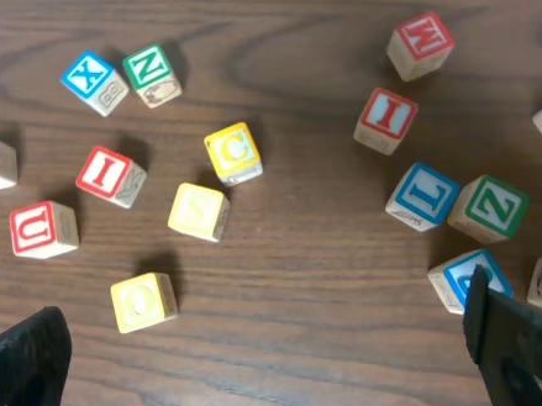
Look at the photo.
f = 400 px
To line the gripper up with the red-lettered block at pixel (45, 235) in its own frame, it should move 141 millimeters to the left and 65 millimeters down.
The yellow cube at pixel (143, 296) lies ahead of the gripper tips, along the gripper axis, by 124 millimeters.
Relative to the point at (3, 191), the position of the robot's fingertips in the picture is lower.
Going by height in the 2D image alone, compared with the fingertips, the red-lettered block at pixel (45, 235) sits higher.
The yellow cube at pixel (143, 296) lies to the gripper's left.
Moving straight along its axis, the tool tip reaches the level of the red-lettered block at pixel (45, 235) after 153 millimeters.
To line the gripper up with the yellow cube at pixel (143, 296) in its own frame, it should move 71 millimeters to the left and 91 millimeters down.
